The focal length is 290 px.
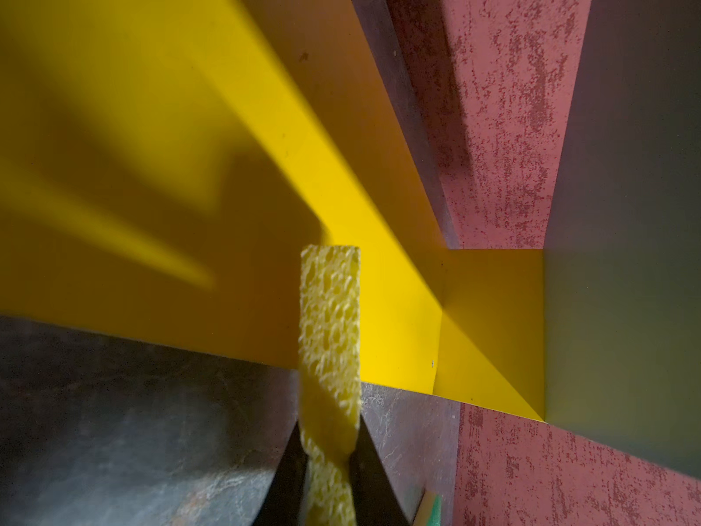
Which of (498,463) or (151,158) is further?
(498,463)

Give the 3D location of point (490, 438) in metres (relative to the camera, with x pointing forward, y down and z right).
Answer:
(0.716, 0.383, 0.323)

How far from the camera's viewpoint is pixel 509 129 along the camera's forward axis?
400 mm

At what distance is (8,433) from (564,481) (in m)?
0.866

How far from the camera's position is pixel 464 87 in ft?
1.177

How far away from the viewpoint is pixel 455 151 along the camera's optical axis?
45.1 centimetres

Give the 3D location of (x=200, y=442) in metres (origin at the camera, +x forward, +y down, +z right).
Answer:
(0.108, 0.063, -0.057)

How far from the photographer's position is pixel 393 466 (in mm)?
303

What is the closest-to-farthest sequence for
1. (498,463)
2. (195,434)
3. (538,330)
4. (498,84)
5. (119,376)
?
(119,376), (195,434), (498,84), (538,330), (498,463)

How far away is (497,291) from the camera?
0.414 metres

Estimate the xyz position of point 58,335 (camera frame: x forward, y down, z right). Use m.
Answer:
(0.071, 0.017, -0.075)

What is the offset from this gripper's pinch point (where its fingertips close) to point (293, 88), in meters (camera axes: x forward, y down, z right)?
(0.027, -0.118, -0.018)

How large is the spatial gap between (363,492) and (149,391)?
73 millimetres

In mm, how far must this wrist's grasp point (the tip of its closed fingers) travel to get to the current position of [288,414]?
69

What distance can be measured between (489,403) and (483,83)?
0.356 meters

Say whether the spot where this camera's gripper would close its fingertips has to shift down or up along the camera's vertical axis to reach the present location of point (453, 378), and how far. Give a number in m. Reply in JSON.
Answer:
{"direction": "down", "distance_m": 0.094}

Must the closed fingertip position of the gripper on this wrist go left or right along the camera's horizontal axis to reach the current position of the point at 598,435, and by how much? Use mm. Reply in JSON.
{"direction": "right", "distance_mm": 146}

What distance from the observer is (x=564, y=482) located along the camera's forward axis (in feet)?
2.107

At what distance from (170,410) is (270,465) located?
0.067m

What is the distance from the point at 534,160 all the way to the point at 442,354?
0.289m

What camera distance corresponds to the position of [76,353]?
0.074 m

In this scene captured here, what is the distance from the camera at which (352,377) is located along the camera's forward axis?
76 mm

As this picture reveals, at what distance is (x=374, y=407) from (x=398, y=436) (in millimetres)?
87

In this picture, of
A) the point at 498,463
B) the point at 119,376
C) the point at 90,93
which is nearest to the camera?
the point at 90,93

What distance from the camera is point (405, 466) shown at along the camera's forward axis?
0.341 meters

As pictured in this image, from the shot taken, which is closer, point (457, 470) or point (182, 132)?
point (182, 132)
